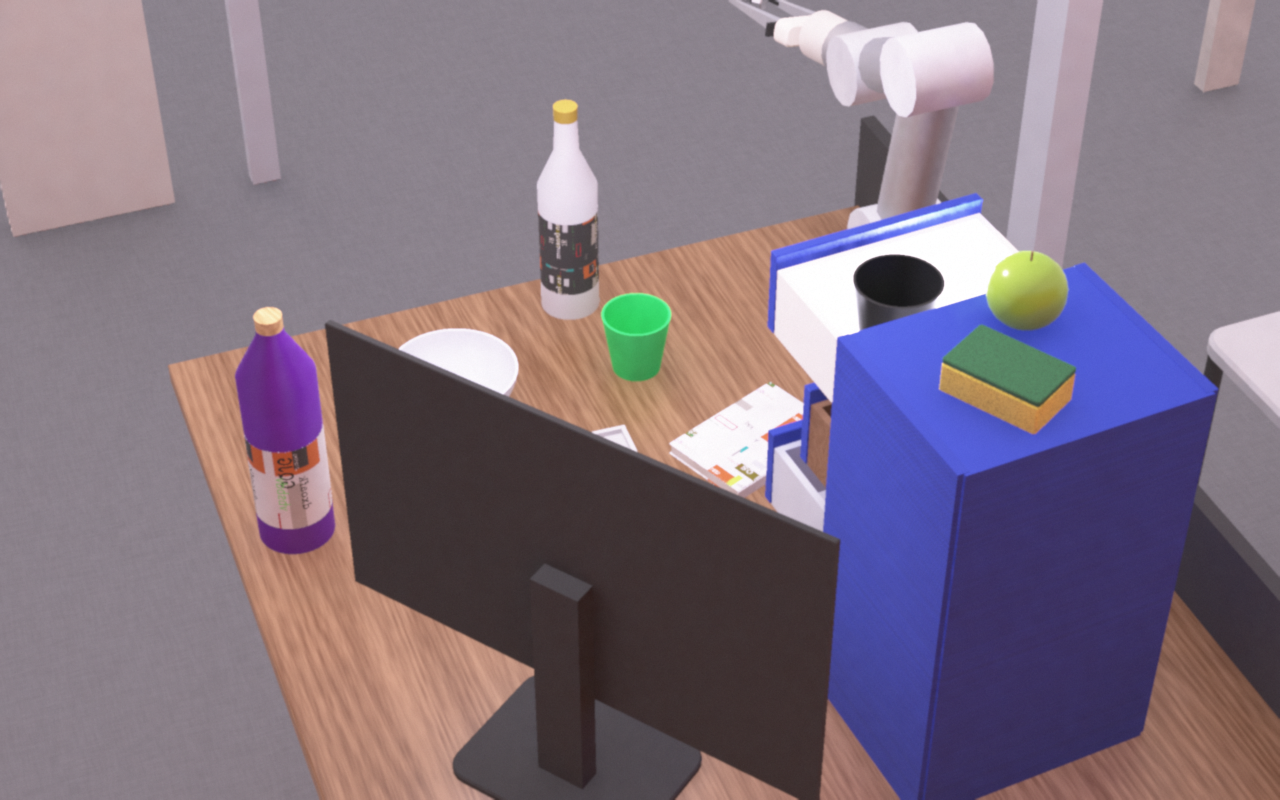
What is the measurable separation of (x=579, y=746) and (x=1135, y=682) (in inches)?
22.42

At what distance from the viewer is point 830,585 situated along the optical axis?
186.5cm

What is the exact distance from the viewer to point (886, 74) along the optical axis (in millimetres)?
2523

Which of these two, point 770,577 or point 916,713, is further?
point 916,713

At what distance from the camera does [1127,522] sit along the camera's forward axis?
204.1cm

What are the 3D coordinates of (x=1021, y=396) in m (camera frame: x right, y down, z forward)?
(0.337, -0.003, 1.920)

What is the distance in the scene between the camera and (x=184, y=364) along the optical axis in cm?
275.6

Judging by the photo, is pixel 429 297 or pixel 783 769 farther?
pixel 429 297

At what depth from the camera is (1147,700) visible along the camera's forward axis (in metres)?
2.24

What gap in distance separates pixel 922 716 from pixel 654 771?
296 mm

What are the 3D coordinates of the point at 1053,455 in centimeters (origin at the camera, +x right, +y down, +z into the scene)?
(36.7, 4.9, 193.1)

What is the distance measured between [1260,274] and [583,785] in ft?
7.93

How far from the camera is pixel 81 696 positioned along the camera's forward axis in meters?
3.35

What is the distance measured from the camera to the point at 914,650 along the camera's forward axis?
2.08 metres

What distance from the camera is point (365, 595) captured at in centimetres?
243.9

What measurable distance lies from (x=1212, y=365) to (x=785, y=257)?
134.1 centimetres

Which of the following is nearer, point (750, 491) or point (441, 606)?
point (441, 606)
